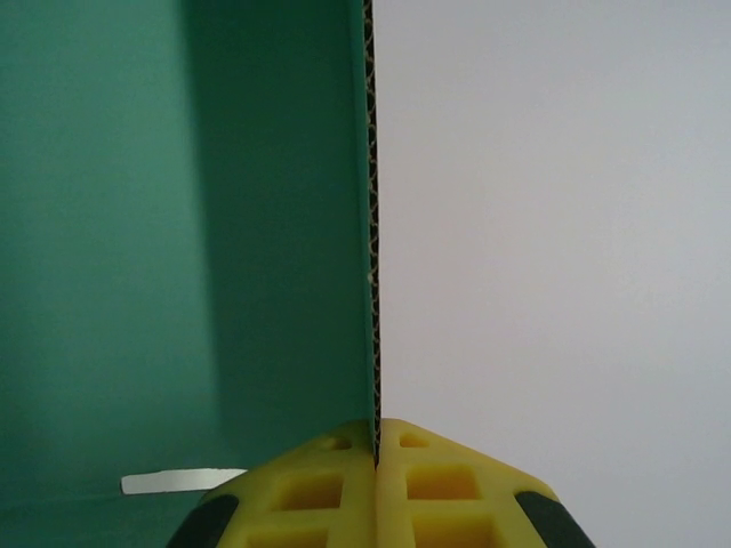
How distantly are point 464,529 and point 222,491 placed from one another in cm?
3.5

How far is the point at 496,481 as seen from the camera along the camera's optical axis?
66 millimetres

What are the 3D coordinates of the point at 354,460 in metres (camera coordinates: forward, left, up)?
(0.073, 0.002, -0.031)

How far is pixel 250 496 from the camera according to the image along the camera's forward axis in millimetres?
63

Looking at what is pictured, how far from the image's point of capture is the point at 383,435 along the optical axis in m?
0.08

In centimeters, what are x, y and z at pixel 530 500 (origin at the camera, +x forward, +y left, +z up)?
(6.0, -2.2, -3.1)

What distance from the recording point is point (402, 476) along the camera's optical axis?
68 millimetres

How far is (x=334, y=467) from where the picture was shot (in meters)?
0.07

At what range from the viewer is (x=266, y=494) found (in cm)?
6.4

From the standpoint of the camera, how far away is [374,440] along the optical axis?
3.09 inches

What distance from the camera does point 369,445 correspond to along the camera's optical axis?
7.9cm

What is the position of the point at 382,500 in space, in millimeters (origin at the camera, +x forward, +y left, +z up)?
(62, -2, -32)

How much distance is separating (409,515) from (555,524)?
0.02 m

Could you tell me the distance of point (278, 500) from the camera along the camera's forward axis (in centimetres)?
6.5
